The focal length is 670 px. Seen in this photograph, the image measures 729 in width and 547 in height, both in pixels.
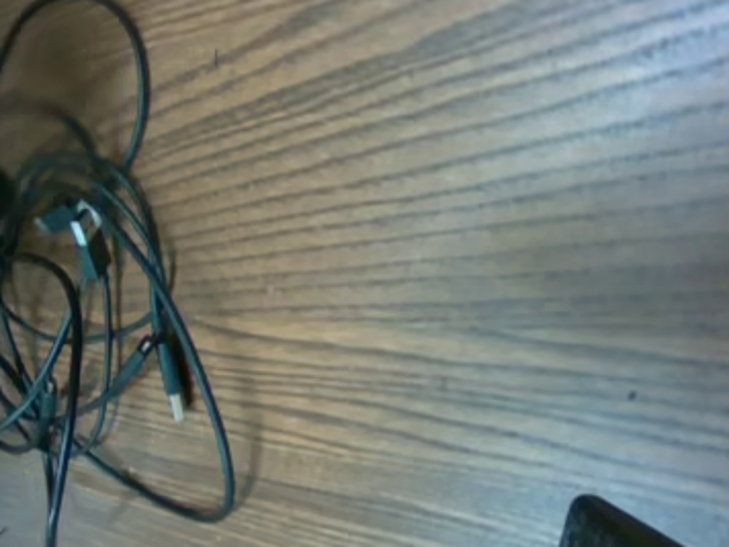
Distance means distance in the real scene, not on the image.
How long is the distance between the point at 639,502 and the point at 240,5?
22.8 cm

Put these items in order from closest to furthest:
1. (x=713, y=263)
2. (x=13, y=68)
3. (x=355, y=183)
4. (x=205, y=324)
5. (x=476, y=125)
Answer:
(x=713, y=263)
(x=476, y=125)
(x=355, y=183)
(x=205, y=324)
(x=13, y=68)

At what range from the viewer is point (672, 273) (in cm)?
20.9

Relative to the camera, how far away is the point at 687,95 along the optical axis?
0.200 metres

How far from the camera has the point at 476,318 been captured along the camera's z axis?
238 mm

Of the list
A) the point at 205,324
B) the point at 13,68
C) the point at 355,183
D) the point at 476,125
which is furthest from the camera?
the point at 13,68

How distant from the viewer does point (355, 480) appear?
10.68 inches

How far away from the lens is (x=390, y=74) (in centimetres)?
23.7

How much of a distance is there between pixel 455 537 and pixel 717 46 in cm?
18.3

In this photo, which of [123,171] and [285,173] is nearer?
[285,173]

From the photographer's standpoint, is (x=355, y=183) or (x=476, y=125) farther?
(x=355, y=183)

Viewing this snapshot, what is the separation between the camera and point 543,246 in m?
0.224

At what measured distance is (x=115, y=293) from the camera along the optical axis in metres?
0.316

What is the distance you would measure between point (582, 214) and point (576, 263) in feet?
0.051

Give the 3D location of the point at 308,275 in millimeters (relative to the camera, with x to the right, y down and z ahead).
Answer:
(-23, 1, 265)

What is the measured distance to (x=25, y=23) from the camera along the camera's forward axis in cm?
31.5

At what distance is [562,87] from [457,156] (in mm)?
38

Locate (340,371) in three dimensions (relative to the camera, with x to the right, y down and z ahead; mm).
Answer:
(-10, 39, 266)

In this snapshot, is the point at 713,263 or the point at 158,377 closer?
the point at 713,263

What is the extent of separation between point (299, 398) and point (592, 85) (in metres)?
0.159

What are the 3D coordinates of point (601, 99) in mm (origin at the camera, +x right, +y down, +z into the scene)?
(70, -52, 210)

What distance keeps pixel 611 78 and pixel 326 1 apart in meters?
0.102

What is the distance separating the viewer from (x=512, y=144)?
0.223 metres
